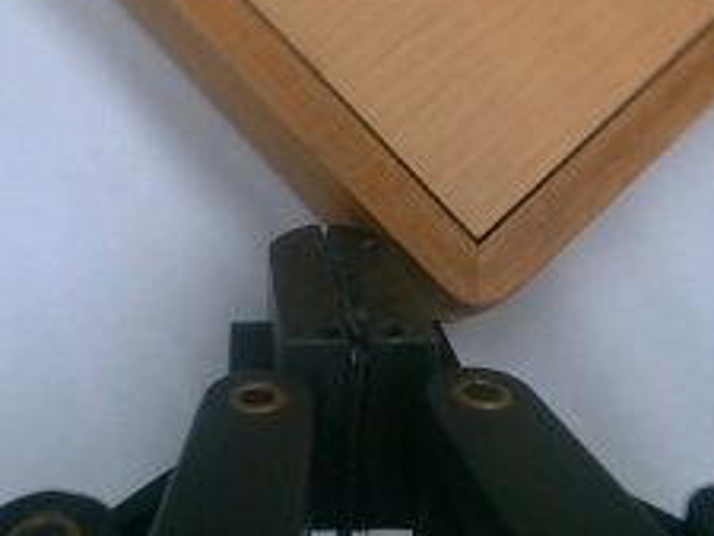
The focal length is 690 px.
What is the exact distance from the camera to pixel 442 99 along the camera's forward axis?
0.343 feet

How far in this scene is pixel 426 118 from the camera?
0.10 metres

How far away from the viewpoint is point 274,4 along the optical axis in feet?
0.33

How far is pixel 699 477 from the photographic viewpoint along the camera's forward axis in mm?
127

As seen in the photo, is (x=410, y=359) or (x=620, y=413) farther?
(x=620, y=413)

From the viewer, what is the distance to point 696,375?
13.0 centimetres

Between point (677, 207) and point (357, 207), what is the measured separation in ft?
0.25

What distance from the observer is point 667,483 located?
0.12 meters

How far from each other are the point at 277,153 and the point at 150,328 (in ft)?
0.11

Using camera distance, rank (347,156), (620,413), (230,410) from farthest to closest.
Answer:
(620,413), (347,156), (230,410)

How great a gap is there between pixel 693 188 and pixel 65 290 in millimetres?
115

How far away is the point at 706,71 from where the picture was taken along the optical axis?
0.378 ft

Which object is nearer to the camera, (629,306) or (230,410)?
(230,410)

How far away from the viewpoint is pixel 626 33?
0.11 m

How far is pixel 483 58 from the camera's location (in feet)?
0.35

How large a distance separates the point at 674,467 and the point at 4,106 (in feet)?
0.42

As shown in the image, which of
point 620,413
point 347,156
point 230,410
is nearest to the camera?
point 230,410

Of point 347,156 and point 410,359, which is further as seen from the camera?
point 347,156

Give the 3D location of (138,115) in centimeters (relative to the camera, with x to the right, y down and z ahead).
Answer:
(-3.8, -2.6, 11.4)

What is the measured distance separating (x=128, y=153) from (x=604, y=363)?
0.09 meters

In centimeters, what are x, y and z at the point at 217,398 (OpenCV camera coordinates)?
(-1.4, 1.3, 6.8)

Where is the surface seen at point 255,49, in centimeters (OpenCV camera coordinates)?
(-1.5, -3.2, 9.9)

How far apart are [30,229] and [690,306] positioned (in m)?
0.12
